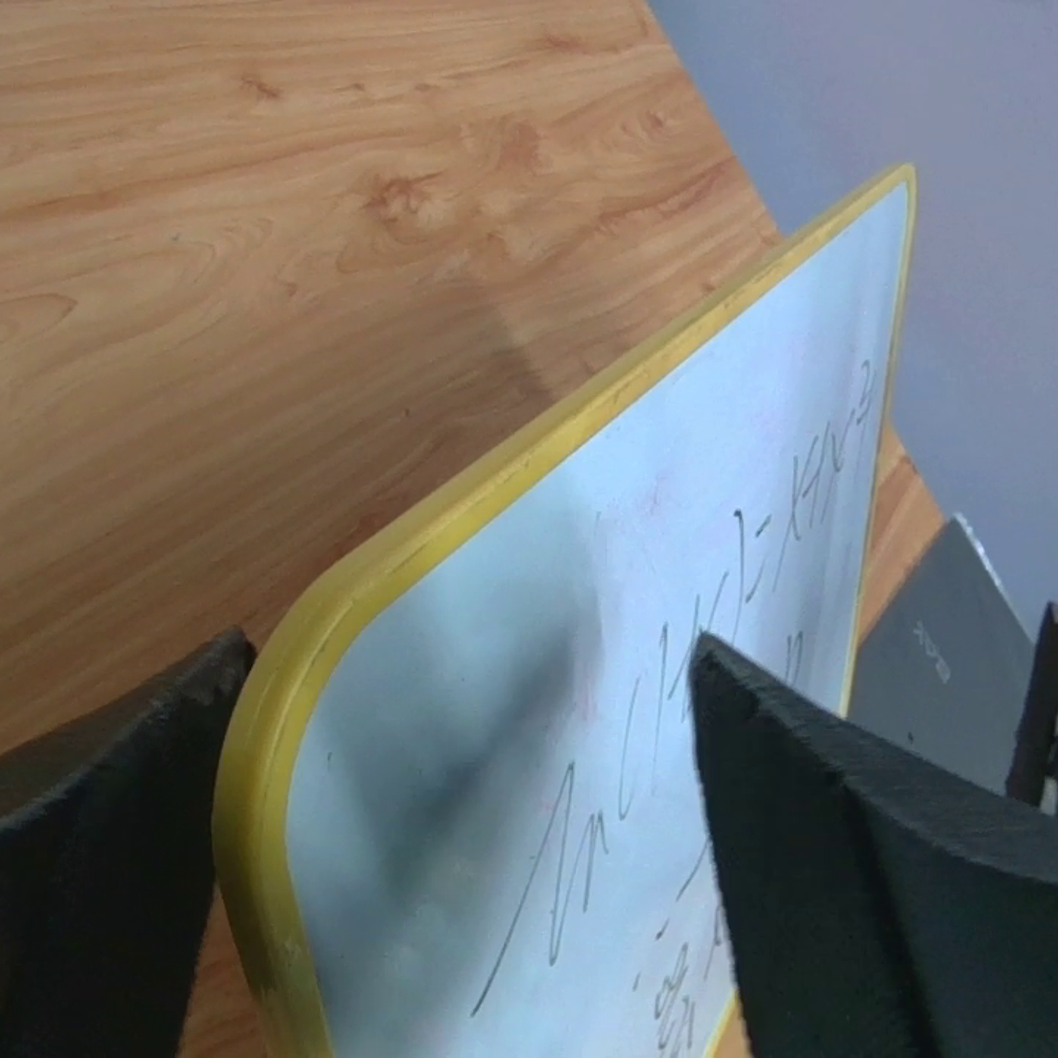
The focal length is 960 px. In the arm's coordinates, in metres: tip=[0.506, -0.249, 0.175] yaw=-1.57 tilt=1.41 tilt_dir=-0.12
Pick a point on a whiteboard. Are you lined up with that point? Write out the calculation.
Whiteboard: at (468, 869)
Spot straight below the gripper: (467, 659)
Gap right in the image ~ 0.003 m
Gap up in the image ~ -0.031 m
Image right, in the arm's axes = (cos(yaw), sin(yaw)) = (cos(-1.57), sin(-1.57)) = (0.001, -1.000)
Image up, in the arm's axes = (-sin(yaw), cos(yaw)) = (1.000, 0.001)
Move = gap right * image right + gap up * image up = 0.003 * (0.001, -1.000) + (-0.031) * (1.000, 0.001) = (-0.031, -0.003) m
Goal = tip + move = (0.506, -0.249) + (-0.031, -0.003) = (0.475, -0.252) m
Distance to move = sqrt((-0.031)**2 + (-0.003)**2) = 0.031 m
Lined up (within 0.02 m)? 0.031 >= 0.02, so no
